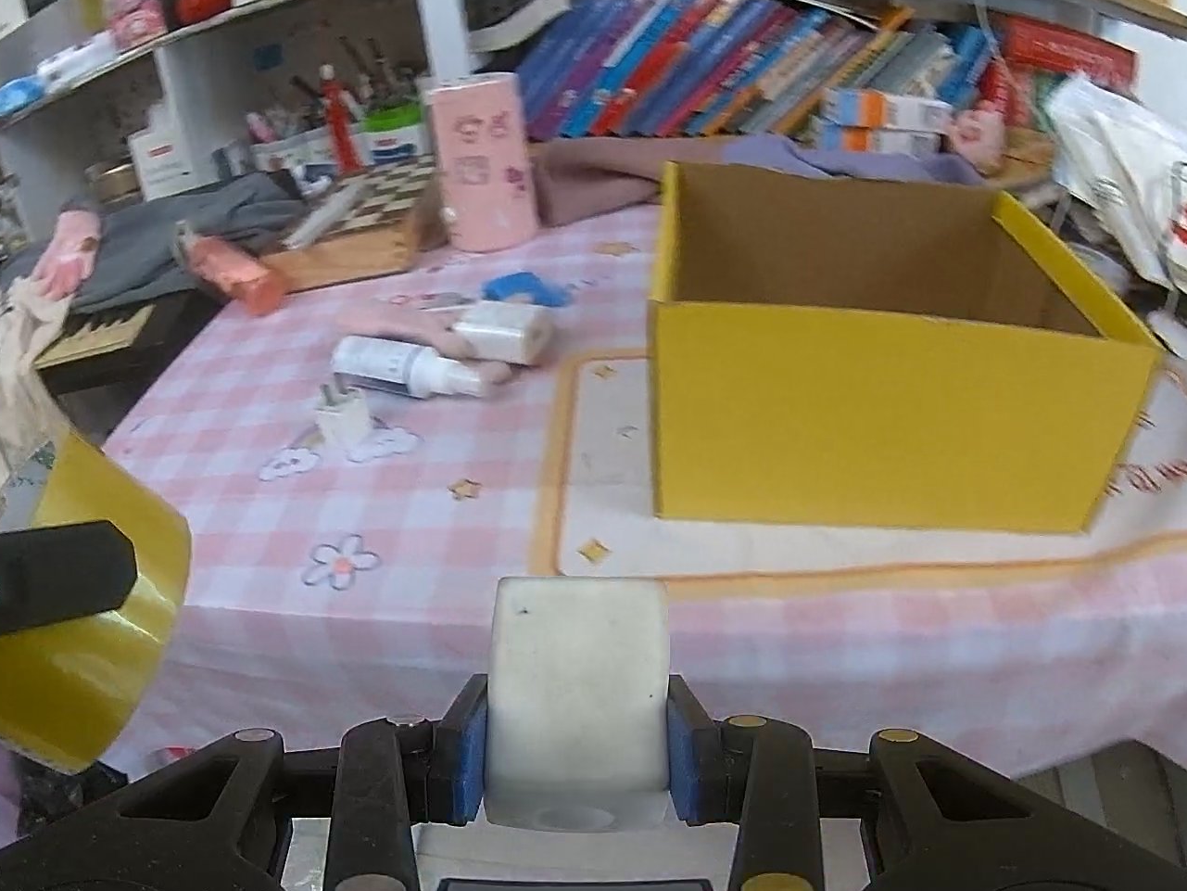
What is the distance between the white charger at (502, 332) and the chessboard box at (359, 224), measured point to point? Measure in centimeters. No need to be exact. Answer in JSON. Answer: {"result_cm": 27}
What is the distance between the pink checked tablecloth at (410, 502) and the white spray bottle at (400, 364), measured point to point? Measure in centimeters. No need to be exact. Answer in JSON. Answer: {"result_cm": 10}
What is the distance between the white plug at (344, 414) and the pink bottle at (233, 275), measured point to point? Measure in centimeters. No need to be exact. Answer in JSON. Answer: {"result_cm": 28}
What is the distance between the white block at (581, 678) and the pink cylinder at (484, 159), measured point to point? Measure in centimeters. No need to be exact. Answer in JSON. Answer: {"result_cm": 55}
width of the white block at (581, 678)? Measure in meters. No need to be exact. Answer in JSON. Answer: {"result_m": 0.03}
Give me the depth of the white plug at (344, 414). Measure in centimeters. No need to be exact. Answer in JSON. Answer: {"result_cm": 39}
